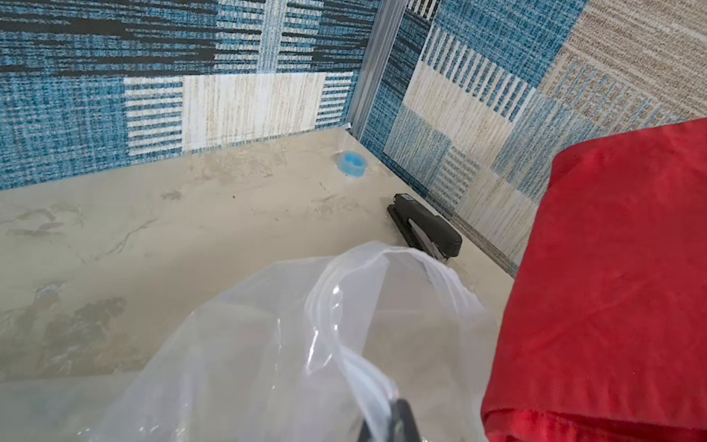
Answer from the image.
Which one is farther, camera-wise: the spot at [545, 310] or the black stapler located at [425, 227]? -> The black stapler located at [425, 227] is further.
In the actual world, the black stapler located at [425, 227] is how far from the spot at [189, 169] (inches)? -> Close to 14.0 in.
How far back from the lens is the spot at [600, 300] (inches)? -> Around 6.5 in.
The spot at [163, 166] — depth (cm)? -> Close to 54.0 cm.
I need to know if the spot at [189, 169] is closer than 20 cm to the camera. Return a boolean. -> false
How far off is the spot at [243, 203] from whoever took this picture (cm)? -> Its depth is about 53.8 cm.
